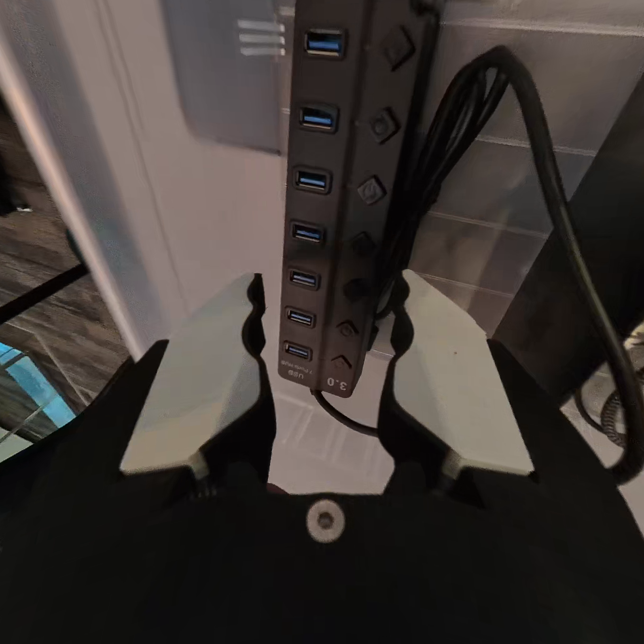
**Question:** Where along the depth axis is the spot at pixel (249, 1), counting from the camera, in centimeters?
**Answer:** Approx. 12.0 cm.

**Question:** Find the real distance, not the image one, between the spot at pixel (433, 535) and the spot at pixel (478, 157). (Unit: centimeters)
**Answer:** Approx. 13.6 cm.

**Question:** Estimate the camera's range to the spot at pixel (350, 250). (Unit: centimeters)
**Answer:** Approx. 13.5 cm.

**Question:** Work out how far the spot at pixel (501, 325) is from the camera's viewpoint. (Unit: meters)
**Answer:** Approx. 0.167 m.

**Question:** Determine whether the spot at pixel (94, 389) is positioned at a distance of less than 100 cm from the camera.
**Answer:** Nope.

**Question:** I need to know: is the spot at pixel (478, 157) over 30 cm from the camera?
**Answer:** Nope.

